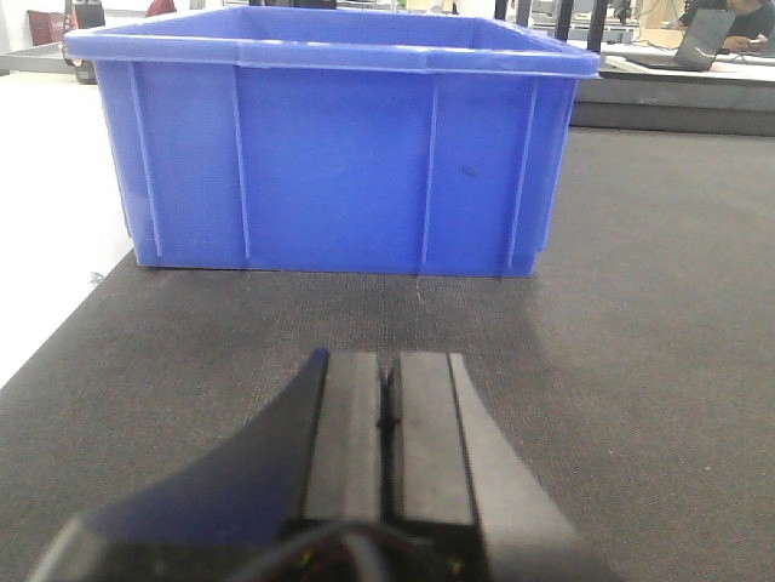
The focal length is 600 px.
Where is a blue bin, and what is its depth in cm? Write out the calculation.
Pixel: (332, 146)
Edges: (109, 134), (563, 147)
Span in the image = sqrt((563 - 109)**2 + (147 - 134)**2) = 454 px
Real span ~ 31.8 cm
Depth = focal length * real span / span in the image = 600 * 31.8 / 454 = 42.0 cm
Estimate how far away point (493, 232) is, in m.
0.456
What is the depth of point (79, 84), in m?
1.282
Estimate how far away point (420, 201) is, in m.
0.444
